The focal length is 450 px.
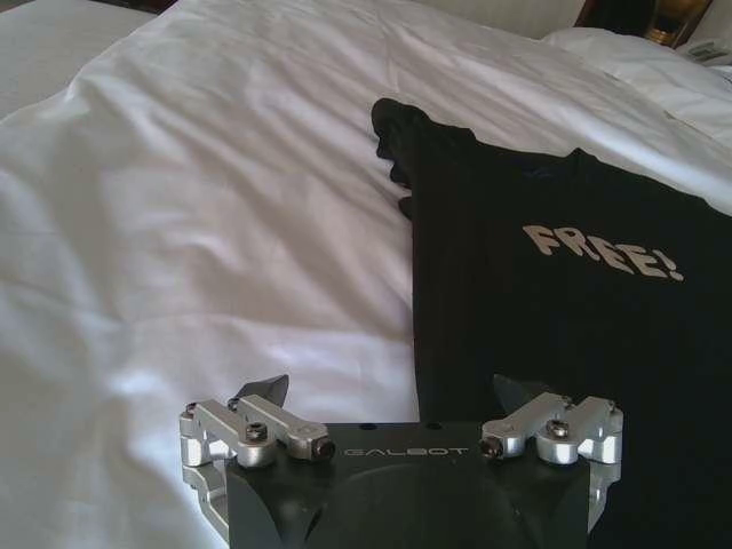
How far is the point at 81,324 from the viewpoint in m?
0.246

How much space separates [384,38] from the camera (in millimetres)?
877

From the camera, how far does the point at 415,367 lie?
27.5cm

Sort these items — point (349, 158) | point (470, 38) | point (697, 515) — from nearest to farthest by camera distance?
point (697, 515) < point (349, 158) < point (470, 38)

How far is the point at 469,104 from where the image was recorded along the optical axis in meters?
0.704

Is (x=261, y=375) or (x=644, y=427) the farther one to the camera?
(x=644, y=427)

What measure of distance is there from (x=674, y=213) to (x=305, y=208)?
48.1cm

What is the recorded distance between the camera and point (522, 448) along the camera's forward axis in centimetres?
12.4

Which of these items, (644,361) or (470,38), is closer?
(644,361)

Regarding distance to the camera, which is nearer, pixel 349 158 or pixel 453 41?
pixel 349 158

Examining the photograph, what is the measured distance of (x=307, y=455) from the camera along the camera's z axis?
4.80 inches

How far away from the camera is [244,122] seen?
0.471 m

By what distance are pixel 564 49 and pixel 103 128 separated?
154.9 centimetres

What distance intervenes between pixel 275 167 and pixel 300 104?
161 millimetres

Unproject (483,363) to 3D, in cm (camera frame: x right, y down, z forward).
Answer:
(7.3, 5.2, 28.6)

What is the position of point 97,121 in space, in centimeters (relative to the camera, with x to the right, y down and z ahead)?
(-24.1, -14.2, 39.8)

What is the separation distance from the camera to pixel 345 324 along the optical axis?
0.957 feet

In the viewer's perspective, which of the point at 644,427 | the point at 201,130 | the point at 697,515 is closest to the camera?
the point at 697,515

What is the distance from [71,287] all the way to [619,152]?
758 mm

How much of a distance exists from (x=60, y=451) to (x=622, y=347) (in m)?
0.360

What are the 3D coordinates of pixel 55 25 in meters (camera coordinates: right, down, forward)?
(-0.740, -0.604, 1.059)

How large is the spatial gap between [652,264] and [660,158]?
33.7 cm

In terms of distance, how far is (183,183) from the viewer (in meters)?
0.359
